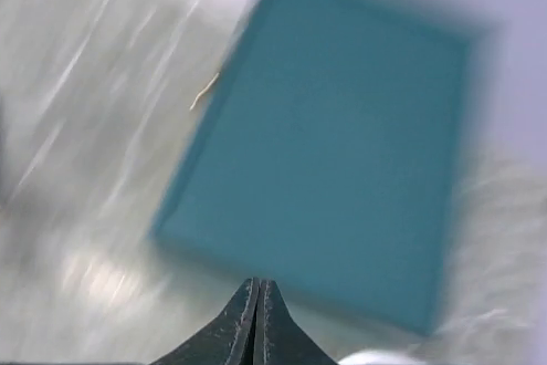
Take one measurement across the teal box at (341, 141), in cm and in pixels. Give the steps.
Actual span ≈ 22.6 cm
Endpoints: (214, 98), (455, 181)
Span in the image = √((455 − 214)² + (181 − 98)²) = 255 px
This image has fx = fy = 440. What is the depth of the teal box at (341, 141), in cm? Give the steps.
Depth = focal length × actual span / span in the image = 440 × 22.6 / 255 = 39.0 cm
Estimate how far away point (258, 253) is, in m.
0.332
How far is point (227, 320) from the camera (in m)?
0.104
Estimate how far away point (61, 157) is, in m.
0.493
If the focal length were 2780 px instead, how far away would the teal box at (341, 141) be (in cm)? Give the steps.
Depth = focal length × actual span / span in the image = 2780 × 22.6 / 255 = 246.4 cm
